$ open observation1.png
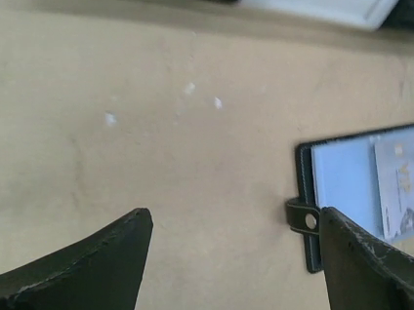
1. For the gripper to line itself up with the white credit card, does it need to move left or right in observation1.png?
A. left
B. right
B
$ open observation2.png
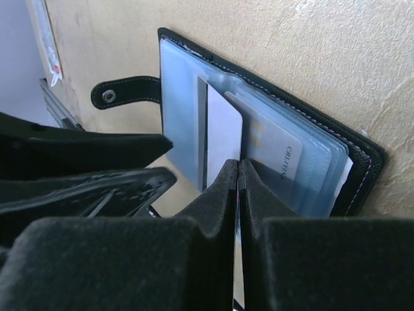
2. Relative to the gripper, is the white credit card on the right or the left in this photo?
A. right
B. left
A
